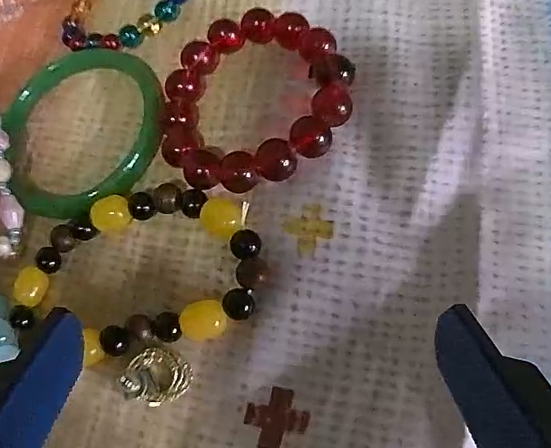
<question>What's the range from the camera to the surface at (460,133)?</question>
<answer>About 149 millimetres.</answer>
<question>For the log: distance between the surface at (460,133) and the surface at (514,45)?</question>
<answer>About 44 millimetres.</answer>
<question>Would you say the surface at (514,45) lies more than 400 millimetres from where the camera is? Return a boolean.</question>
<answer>False</answer>
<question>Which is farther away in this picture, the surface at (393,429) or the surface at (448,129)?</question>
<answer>The surface at (448,129).</answer>
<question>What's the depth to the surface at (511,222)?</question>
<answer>About 138 millimetres.</answer>
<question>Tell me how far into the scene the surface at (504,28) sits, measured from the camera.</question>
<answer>About 157 millimetres.</answer>
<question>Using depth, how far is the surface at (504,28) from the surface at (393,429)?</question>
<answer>About 141 millimetres.</answer>
